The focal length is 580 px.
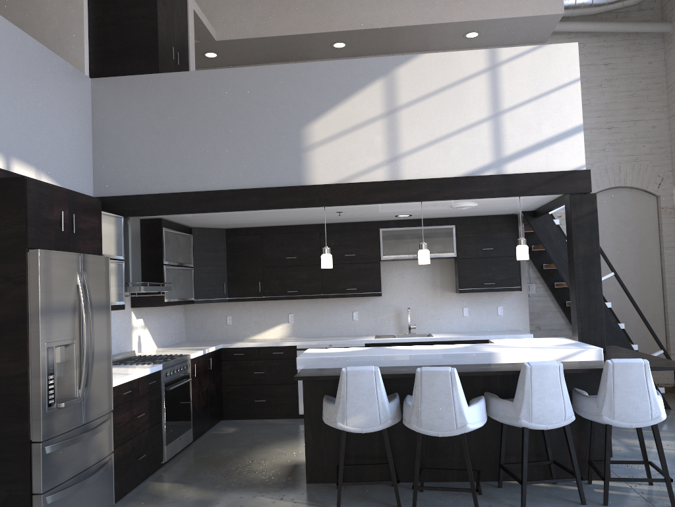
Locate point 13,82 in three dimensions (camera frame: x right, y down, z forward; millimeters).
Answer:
(-2350, -1302, 4240)

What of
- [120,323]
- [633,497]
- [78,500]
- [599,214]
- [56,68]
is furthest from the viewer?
[599,214]

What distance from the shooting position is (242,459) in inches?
204

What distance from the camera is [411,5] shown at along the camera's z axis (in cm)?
706

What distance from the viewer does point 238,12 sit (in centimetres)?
725

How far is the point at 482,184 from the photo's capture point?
499cm

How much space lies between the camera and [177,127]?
5.28 metres

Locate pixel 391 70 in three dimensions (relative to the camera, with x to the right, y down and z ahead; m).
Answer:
(0.47, -1.68, 5.13)

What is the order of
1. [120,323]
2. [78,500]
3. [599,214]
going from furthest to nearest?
[599,214]
[120,323]
[78,500]

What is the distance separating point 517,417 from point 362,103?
9.53 feet

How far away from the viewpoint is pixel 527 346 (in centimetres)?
466

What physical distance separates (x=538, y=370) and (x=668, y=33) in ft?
19.3

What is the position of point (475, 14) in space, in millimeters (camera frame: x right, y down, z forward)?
(1650, -2962, 6982)

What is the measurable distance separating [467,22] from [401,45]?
3.08 feet

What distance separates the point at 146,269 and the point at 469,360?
345cm

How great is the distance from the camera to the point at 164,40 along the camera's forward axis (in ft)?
18.2

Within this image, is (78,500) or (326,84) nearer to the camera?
(78,500)

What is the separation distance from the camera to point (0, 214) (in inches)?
132

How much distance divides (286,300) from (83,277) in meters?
3.85

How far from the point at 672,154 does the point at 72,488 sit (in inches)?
299

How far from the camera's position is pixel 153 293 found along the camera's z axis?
600 centimetres

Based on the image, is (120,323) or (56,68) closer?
(56,68)

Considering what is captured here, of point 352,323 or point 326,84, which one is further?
point 352,323
